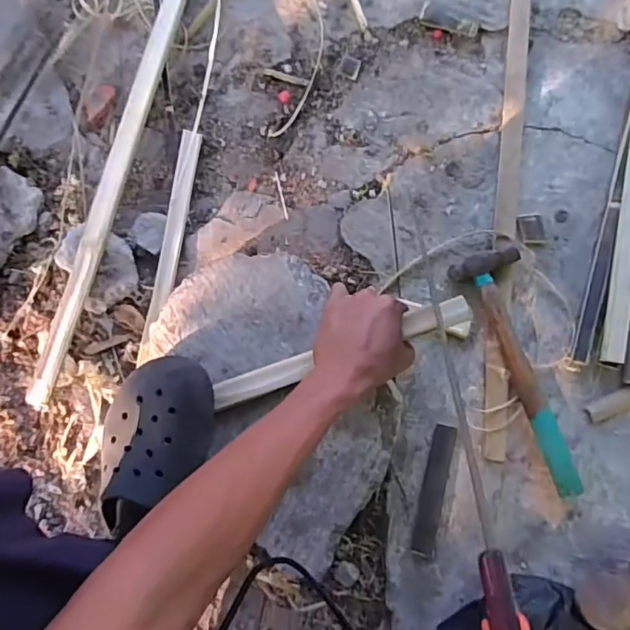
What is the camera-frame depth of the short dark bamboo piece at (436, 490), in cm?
61.0
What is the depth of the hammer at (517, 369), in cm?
60.3
